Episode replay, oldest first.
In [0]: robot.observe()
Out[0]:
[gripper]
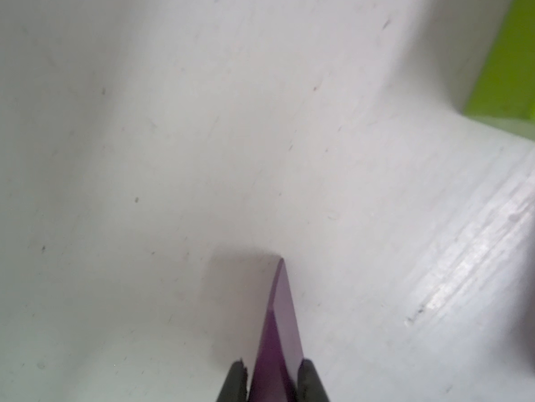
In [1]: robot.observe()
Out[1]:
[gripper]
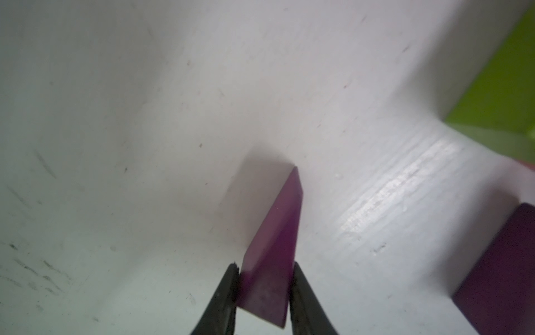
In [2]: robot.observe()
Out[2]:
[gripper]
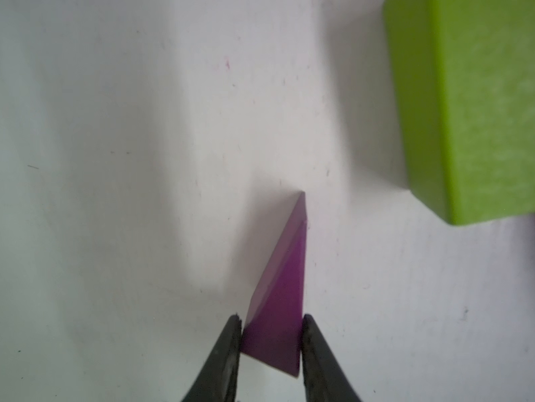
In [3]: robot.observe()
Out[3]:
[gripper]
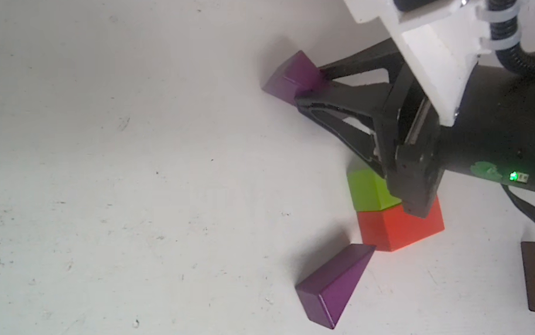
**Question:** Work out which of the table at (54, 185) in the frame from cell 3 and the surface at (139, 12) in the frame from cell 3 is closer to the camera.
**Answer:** the table at (54, 185) in the frame from cell 3

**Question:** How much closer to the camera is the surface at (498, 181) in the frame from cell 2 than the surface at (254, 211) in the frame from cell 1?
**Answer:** 4.7 centimetres

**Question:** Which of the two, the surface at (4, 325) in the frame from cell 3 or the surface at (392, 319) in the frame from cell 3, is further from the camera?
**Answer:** the surface at (392, 319) in the frame from cell 3

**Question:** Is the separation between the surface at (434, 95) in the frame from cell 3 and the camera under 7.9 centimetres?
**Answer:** no

